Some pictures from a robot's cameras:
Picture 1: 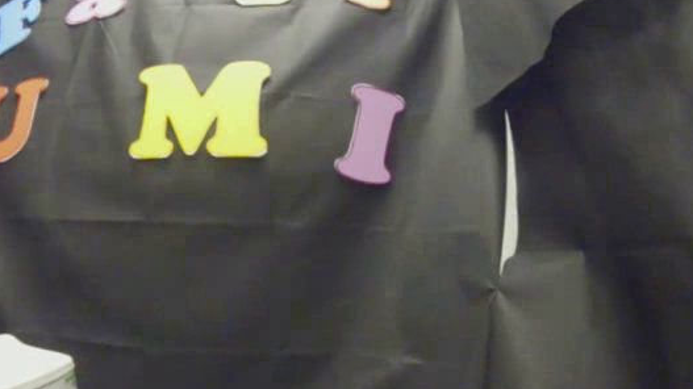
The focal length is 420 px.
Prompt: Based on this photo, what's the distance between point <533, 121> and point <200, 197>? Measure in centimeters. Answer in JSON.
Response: {"value_cm": 92}

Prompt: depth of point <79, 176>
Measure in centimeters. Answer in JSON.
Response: {"value_cm": 112}

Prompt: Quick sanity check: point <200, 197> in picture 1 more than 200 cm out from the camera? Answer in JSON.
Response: {"value": false}

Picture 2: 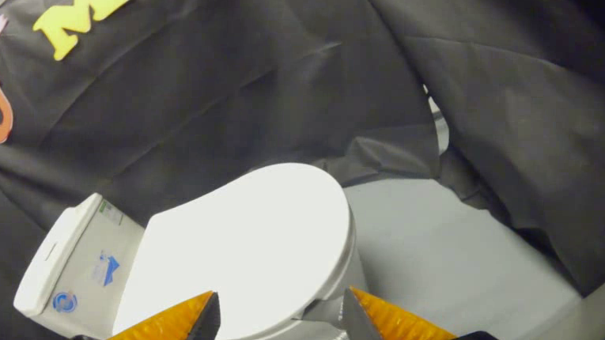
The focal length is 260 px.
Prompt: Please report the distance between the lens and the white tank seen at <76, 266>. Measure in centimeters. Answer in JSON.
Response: {"value_cm": 31}

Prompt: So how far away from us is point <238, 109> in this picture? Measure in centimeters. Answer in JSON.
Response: {"value_cm": 73}

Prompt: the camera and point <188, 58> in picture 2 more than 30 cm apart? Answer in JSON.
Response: {"value": true}

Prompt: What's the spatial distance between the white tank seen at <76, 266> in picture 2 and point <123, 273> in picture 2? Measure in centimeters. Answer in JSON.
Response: {"value_cm": 12}

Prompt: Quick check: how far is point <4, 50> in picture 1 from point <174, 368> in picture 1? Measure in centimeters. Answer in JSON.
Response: {"value_cm": 155}

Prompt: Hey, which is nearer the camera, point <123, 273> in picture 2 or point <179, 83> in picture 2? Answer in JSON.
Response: {"value": "point <123, 273> in picture 2"}

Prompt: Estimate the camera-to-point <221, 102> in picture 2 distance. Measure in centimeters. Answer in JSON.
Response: {"value_cm": 71}

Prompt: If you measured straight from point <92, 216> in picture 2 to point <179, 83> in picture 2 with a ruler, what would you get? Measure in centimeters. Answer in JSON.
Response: {"value_cm": 48}

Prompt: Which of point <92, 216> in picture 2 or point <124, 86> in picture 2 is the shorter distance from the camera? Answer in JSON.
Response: {"value": "point <92, 216> in picture 2"}

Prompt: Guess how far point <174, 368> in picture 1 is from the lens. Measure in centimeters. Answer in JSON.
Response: {"value_cm": 103}

